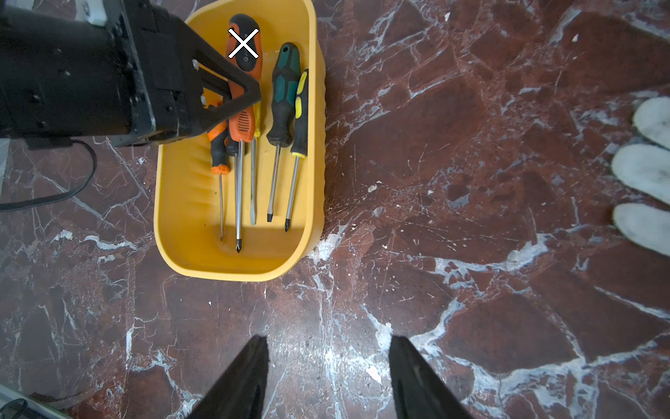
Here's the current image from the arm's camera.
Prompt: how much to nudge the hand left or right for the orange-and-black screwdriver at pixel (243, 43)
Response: 7.5 cm left.

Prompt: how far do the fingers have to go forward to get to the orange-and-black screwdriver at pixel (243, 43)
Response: 17.8 cm.

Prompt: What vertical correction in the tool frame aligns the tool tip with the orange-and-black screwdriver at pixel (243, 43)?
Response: 11.7 cm up.

